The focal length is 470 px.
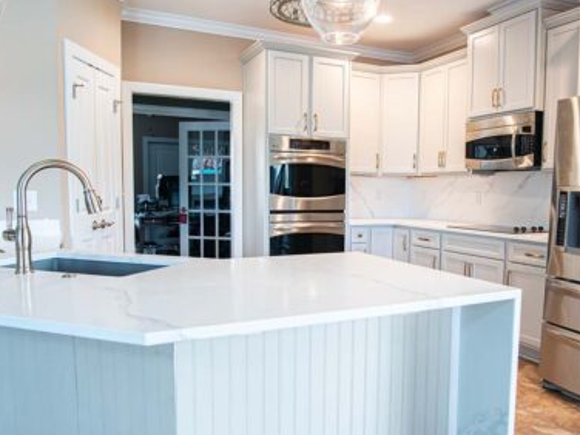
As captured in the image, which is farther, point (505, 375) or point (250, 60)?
point (250, 60)

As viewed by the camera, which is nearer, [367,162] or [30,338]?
[30,338]

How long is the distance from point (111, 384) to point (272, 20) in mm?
3705

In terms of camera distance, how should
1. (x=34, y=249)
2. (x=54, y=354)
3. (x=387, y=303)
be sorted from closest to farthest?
(x=387, y=303)
(x=54, y=354)
(x=34, y=249)

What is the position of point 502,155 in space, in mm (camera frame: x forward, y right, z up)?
(3583, 1677, 493)

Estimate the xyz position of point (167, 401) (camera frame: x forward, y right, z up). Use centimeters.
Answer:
(133, -34, -51)

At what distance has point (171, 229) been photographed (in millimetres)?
7590

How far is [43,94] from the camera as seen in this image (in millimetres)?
2969

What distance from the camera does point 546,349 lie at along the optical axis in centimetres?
277

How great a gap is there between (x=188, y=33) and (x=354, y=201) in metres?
2.26

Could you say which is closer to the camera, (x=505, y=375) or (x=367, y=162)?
(x=505, y=375)

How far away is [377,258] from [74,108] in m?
2.23

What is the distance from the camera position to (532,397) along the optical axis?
272cm

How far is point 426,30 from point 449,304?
147 inches

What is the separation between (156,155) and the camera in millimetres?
8481

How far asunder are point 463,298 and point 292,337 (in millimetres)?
535

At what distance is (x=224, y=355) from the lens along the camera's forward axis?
4.56ft

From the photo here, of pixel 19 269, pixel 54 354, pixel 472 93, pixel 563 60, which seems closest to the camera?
pixel 54 354

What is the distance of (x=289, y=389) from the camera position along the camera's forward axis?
1.47 metres

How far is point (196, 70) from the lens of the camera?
4.39 m

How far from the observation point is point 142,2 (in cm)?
399

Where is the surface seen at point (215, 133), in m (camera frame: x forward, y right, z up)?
(5.29, -0.80, 0.92)

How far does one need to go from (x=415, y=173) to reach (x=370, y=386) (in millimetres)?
3419
